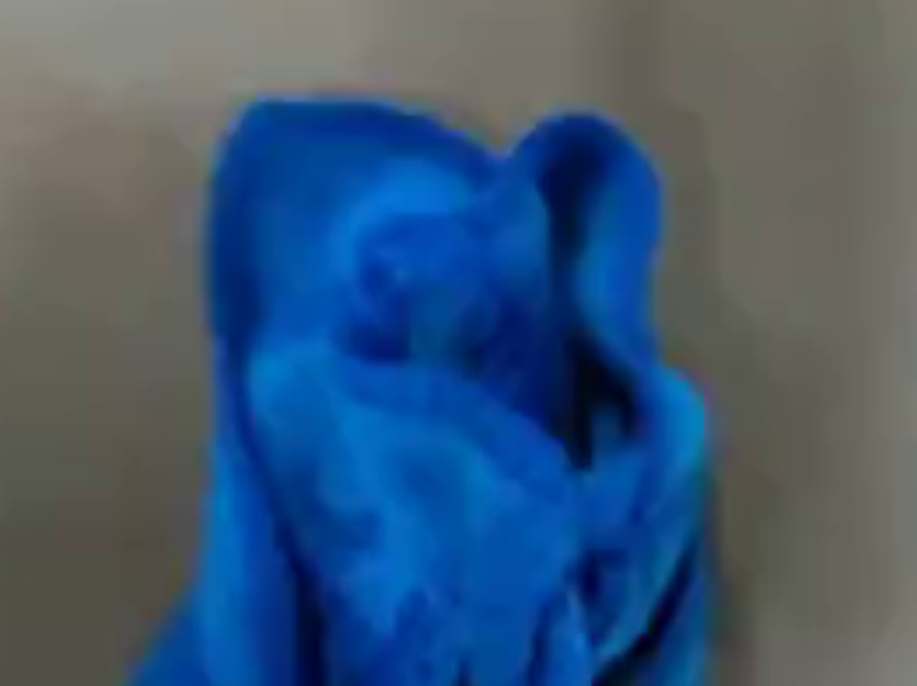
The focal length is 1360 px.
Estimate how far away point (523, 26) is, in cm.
19.6
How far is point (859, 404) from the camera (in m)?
0.213
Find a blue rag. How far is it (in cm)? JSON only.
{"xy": [460, 463], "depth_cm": 14.3}
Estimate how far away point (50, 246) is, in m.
0.176
